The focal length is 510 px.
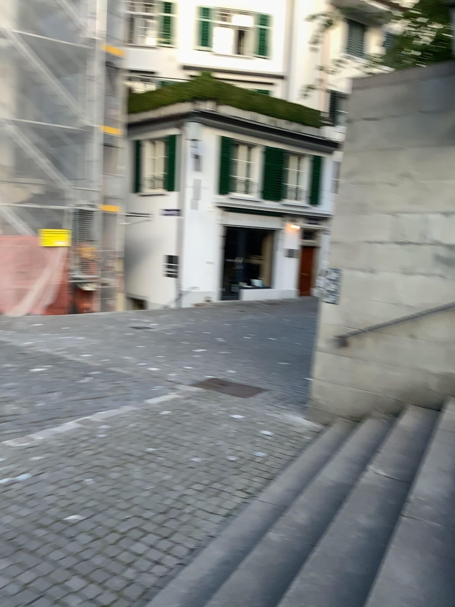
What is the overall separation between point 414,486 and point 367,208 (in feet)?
9.49

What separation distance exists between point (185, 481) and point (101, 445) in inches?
39.2

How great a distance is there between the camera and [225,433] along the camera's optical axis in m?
4.75

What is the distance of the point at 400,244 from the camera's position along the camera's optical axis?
470 centimetres

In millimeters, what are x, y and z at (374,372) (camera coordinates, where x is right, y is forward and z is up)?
(1414, 4844, -721)

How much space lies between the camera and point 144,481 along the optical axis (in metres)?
3.71

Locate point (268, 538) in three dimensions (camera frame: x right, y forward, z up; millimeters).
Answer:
(216, 2658, -1267)

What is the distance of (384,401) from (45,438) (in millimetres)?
3081

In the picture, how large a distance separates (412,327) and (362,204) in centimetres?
129

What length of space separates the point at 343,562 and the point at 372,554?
0.48 ft

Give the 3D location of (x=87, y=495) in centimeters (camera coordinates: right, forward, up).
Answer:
(-95, 346, -136)

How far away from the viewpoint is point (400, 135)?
185 inches

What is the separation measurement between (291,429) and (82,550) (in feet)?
8.21

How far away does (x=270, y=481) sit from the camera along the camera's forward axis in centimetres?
366

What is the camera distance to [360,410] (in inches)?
190

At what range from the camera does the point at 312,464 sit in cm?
378

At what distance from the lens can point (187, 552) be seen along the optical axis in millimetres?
2811

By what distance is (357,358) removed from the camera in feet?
16.4
